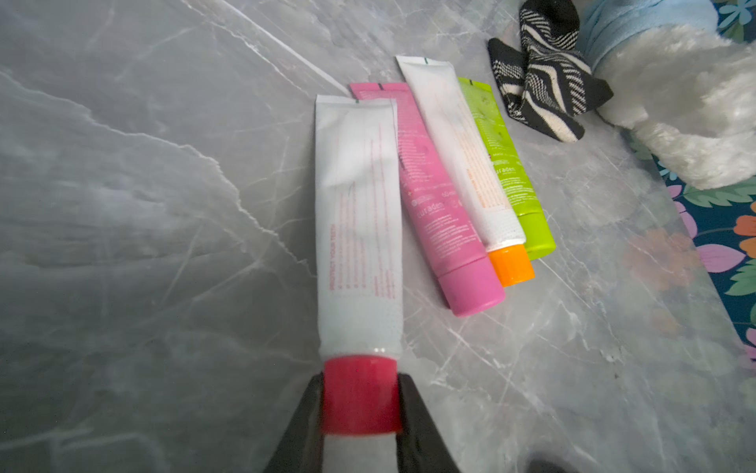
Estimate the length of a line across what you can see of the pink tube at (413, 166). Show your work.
Actual size ~ 14.8 cm
Endpoints: (374, 83), (482, 310)
Size in the image = sqrt((482 - 374)**2 + (310 - 83)**2) = 251 px
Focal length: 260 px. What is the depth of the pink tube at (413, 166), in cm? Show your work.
Distance = focal length * actual size / size in the image = 260 * 14.8 / 251 = 15.3 cm
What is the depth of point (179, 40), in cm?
13.6
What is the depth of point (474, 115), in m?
0.193
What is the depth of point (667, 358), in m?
0.234
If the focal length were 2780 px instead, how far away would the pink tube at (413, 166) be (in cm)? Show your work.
Distance = focal length * actual size / size in the image = 2780 * 14.8 / 251 = 163.9 cm
